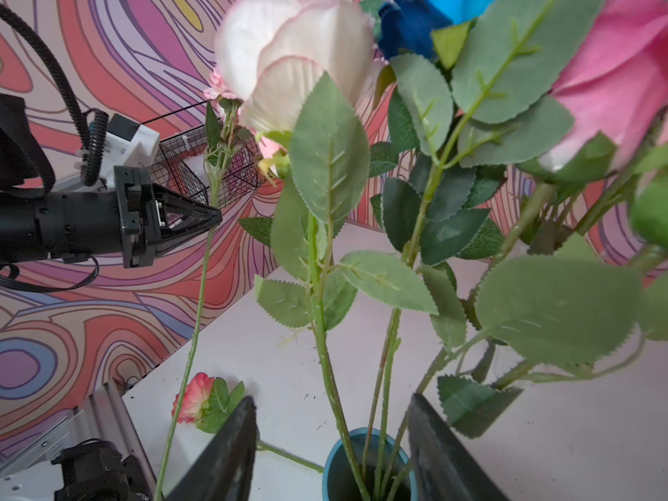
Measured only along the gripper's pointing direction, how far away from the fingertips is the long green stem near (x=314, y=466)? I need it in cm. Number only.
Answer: 17.2
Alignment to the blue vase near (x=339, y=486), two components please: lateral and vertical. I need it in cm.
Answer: right: 0.7, then down: 17.4
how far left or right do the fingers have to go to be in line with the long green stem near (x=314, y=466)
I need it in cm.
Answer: left: 2.4
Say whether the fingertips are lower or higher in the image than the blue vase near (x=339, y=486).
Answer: higher
